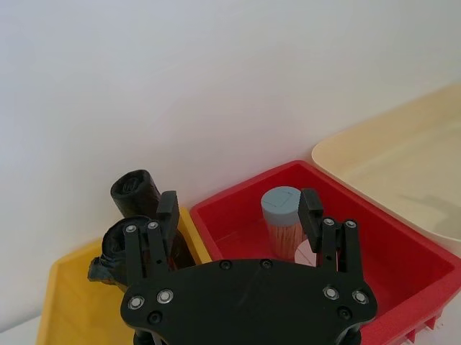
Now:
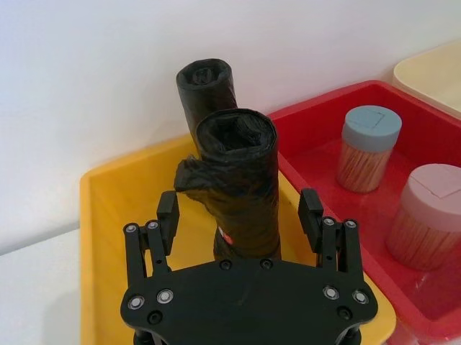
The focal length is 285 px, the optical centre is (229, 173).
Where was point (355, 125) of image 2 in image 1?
[268, 205]
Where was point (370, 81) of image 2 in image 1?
[294, 161]
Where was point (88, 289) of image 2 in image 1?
out of view
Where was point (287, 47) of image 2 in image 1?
[214, 146]
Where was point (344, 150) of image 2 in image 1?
[266, 225]
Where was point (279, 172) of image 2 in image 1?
[205, 250]
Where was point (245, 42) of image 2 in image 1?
[177, 148]
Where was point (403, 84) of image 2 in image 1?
[317, 164]
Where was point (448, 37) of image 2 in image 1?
[357, 120]
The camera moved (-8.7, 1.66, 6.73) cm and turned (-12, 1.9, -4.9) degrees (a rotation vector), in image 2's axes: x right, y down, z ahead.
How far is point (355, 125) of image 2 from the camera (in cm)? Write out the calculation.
In image 1: (268, 205)
Lens distortion: small
Corrected for the turn = (268, 205) rotated by (12, -1.9, 4.9) degrees = (258, 148)
Parallax in x = 258 - 355 = -97 px
Pixels from centre = 258 - 229 = 29 px
Depth = (focal length * move right - pixels from centre * move ahead) / parallax = (285 * (-8.7) - 29 * 6.73) / (-97) = (-2479.5 - 195.17) / (-97) = -2674.67 / (-97) = 27.6 cm
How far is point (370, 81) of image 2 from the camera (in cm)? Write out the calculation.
In image 1: (294, 161)
Lens distortion: small
Corrected for the turn = (294, 161) rotated by (12, -1.9, 4.9) degrees = (289, 106)
Parallax in x = 289 - 370 = -81 px
Pixels from centre = 289 - 229 = 60 px
Depth = (focal length * move right - pixels from centre * move ahead) / parallax = (285 * (-8.7) - 60 * 6.73) / (-81) = (-2479.5 - 403.8) / (-81) = -2883.3 / (-81) = 35.6 cm
